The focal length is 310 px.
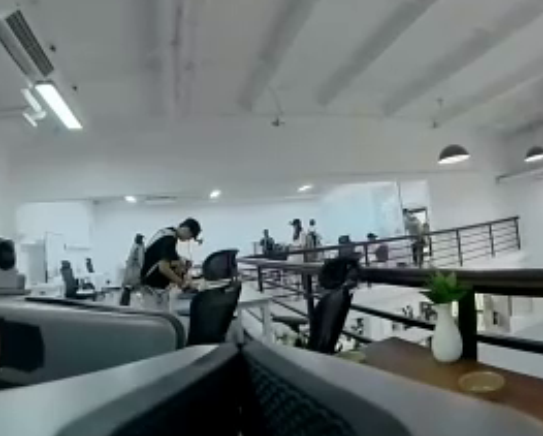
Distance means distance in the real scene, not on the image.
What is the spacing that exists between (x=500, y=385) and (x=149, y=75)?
4.48 meters

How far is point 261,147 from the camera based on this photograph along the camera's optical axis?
549.0 centimetres

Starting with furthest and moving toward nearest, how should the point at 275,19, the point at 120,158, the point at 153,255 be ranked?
the point at 120,158 → the point at 275,19 → the point at 153,255

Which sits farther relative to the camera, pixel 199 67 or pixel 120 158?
pixel 120 158

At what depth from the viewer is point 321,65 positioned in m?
4.52

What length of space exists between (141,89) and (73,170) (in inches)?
72.21

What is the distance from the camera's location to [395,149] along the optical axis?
19.985 ft

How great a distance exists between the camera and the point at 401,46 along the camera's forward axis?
13.524 ft

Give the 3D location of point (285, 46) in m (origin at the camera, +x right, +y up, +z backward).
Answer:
(0.212, 2.177, -3.647)

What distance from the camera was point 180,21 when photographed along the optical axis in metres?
2.66

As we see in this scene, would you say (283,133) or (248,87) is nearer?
(248,87)

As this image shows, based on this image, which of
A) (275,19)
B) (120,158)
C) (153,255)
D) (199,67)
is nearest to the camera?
(153,255)

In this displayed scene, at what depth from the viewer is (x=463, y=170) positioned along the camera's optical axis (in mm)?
6288

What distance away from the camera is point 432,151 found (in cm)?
621.8

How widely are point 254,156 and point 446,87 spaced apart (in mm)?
3752

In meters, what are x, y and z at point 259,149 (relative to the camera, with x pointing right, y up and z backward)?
(-0.215, 1.216, -5.477)

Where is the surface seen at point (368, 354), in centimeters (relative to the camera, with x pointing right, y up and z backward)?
(40.1, -56.1, -122.8)

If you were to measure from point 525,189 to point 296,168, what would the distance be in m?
5.43

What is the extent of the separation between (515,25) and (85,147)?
269.89 inches

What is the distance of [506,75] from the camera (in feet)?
15.63

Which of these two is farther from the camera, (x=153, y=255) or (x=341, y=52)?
(x=341, y=52)

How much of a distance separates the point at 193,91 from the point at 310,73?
191.7 cm

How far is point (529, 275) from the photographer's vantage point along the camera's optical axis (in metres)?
0.83
